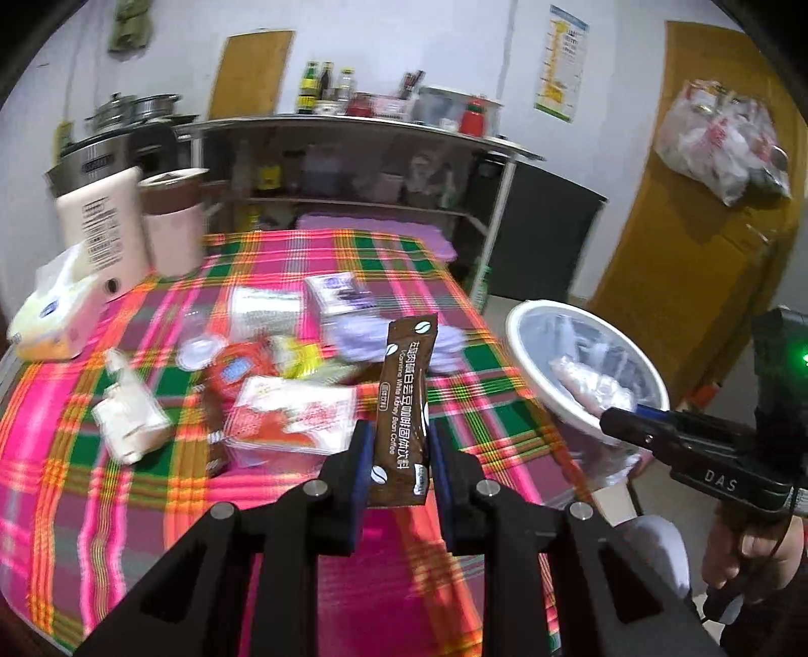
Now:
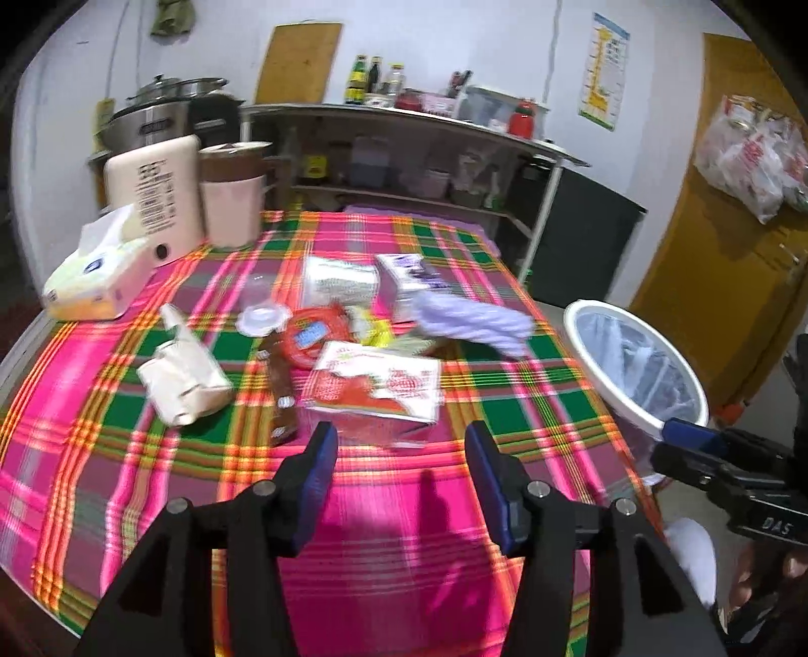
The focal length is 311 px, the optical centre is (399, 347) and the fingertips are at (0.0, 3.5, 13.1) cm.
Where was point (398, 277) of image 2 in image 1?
[324, 300]
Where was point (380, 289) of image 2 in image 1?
[308, 314]
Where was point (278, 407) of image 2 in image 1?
[209, 441]
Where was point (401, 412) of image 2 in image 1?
[311, 445]
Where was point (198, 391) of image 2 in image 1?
[140, 432]
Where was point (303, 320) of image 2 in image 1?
[227, 357]
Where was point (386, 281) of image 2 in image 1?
[313, 306]
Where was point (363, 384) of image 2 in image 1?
[278, 419]
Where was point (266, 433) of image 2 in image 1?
[203, 465]
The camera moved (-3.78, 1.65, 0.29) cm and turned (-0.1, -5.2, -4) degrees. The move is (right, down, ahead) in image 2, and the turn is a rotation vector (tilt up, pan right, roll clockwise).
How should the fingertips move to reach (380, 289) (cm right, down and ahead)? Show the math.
Same point in image 1: (308, 314)
Lens distortion: small
With the camera's turn undone = (308, 314) rotated by (0.1, 5.2, 4) degrees = (340, 309)
Parallax in x = 340 − 380 = -40 px
Pixels from centre = 340 − 399 = -59 px
Depth = (focal length × move right − pixels from centre × move ahead) / parallax = (311 × (-3.78) − (-59) × 0.29) / (-40) = (-1175.58 − (-17.11)) / (-40) = -1158.47 / (-40) = 29.0 cm
Right of the camera = (x − centre x) × depth / focal length = (380 − 399) × 29.0 / 311 = -1.8 cm
Down from the camera = (y − centre y) × depth / focal length = (289 − 347) × 29.0 / 311 = -5.4 cm
Offset = (right, down, depth) − fingertips = (-1.8, -5.4, 29.0) − (0.0, 3.5, 13.1) = (-1.8, -8.9, 15.9) cm
If I closed now, would that point be between the fingertips? no
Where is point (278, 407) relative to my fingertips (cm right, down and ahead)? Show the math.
Same point in image 1: (209, 441)
Lens distortion: too large to triangulate
Depth by eye ≈ 17.8 cm
Right of the camera ≈ -7.4 cm
Down from the camera ≈ 3.6 cm
Offset = (right, down, depth) − fingertips = (-7.4, 3.6, 17.8) − (0.0, 3.5, 13.1) = (-7.4, 0.1, 4.7) cm
If I closed now, would that point be between the fingertips? no
